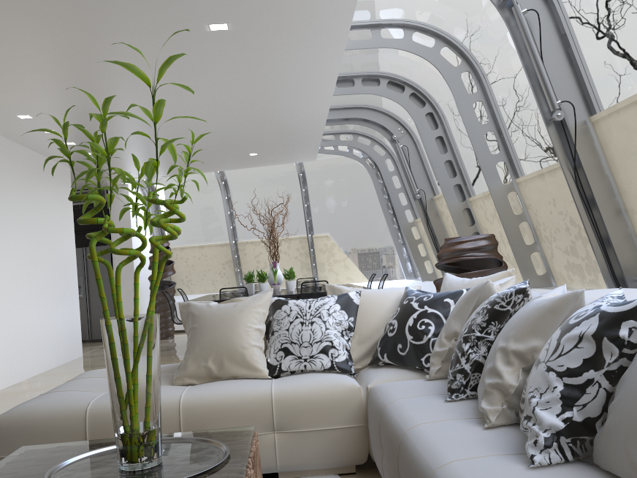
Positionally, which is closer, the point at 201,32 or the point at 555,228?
the point at 201,32

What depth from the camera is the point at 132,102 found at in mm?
6676

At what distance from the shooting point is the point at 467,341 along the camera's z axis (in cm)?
265

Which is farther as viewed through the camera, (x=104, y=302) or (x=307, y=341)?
(x=307, y=341)

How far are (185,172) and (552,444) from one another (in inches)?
55.9

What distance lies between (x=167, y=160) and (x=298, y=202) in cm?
324

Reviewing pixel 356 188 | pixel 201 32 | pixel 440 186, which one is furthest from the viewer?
pixel 356 188

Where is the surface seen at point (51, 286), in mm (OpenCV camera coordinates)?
(-3655, 656, 8855)

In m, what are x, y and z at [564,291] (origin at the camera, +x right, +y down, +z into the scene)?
(0.95, 0.20, 2.51)

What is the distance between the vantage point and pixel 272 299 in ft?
12.8

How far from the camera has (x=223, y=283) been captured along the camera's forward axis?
43.2 ft

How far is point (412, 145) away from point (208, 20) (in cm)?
476

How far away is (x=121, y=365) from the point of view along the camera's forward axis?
2.17m

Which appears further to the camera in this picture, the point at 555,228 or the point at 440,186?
the point at 440,186

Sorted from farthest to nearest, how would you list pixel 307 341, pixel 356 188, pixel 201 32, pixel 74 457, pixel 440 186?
pixel 356 188 > pixel 440 186 > pixel 201 32 > pixel 307 341 > pixel 74 457

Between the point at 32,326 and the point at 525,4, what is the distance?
675cm

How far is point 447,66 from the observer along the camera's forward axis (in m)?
5.98

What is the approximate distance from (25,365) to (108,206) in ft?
21.1

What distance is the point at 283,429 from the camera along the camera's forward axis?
126 inches

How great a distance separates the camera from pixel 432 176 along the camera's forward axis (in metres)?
8.86

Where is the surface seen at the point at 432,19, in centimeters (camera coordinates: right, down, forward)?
(101, -194, 577)

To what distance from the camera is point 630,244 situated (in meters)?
4.32

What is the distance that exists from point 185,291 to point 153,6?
9.49m
